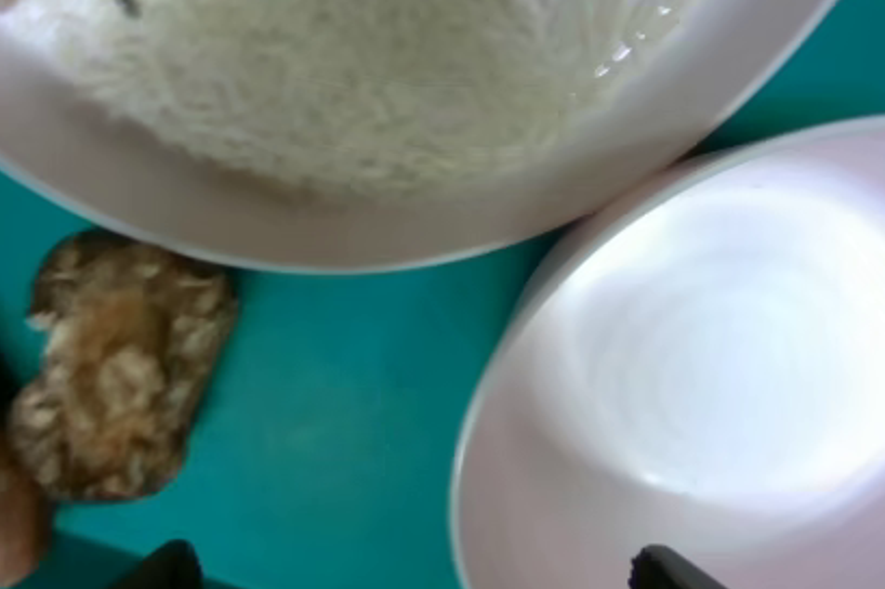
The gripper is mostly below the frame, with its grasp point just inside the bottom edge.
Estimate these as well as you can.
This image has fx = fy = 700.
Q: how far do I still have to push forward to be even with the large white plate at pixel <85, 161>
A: 56 mm
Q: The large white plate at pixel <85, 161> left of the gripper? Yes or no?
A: Yes
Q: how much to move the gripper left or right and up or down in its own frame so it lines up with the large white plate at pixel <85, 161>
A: 60 mm left / 45 mm up
